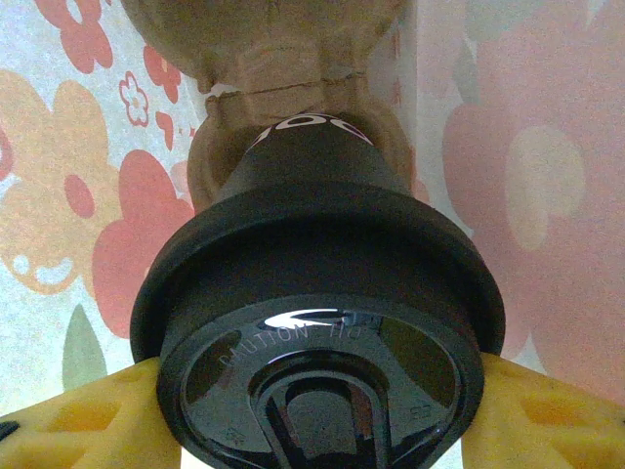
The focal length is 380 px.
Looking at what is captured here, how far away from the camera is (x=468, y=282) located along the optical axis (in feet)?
0.261

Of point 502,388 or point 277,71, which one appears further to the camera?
point 277,71

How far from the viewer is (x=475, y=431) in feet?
0.270

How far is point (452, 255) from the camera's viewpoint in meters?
0.075

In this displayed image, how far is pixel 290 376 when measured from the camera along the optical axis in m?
0.071

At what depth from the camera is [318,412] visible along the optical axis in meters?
0.077

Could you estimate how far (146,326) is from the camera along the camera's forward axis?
83mm

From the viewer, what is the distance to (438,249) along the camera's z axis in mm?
75

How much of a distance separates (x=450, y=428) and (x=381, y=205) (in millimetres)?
53

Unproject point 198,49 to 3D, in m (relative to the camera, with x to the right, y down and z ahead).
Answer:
(-0.045, -0.073, 0.148)

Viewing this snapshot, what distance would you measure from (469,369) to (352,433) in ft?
0.093

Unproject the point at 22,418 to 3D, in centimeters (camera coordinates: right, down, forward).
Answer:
(-5.1, 3.2, 6.6)

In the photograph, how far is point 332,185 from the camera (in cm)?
7.3

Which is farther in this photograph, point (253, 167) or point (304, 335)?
point (253, 167)

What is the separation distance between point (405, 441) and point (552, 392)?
0.032m

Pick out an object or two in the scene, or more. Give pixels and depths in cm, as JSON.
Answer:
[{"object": "coffee cup", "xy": [317, 294], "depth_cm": 6.2}]

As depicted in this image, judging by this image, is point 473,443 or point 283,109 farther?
point 283,109

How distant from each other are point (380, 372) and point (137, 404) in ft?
0.154
